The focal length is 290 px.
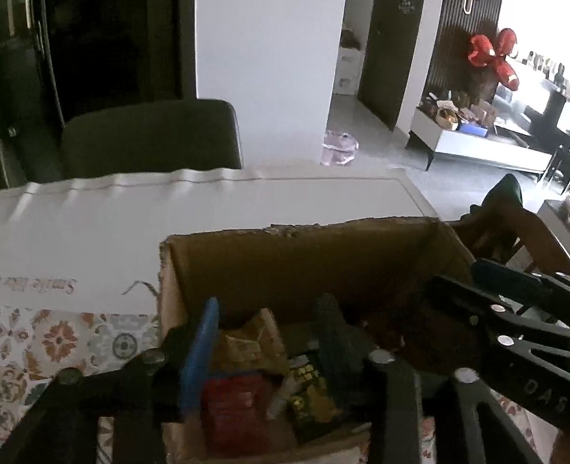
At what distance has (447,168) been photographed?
86.24 inches

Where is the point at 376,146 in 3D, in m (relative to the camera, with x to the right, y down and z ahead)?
(0.768, -0.709, 2.298)

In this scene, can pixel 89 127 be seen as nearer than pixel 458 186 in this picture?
Yes

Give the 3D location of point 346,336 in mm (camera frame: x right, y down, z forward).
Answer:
(21, 35, 94)

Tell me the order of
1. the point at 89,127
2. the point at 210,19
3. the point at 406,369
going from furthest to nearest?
1. the point at 210,19
2. the point at 89,127
3. the point at 406,369

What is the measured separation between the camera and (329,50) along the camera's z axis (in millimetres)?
1058

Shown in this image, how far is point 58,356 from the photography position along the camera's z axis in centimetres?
23.7

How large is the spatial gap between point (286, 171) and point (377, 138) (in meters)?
2.17

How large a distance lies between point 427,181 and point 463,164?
721mm

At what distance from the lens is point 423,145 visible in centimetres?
215.6

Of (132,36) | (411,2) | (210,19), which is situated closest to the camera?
(210,19)

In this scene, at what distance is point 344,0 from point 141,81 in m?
0.98

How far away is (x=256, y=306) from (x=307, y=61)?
1.14m

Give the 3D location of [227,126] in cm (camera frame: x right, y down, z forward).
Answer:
(-10.6, -19.8, 51.9)

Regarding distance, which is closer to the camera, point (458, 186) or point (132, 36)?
point (132, 36)

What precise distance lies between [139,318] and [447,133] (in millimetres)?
2203

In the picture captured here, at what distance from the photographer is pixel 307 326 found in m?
0.30

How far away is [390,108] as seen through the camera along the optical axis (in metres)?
2.55

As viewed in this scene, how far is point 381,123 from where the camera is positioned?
2.70m

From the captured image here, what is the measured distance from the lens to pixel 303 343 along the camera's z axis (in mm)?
289

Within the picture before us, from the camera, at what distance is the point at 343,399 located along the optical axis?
7.6cm

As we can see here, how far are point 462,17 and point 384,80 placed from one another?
1.14 m

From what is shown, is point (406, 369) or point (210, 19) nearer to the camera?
point (406, 369)
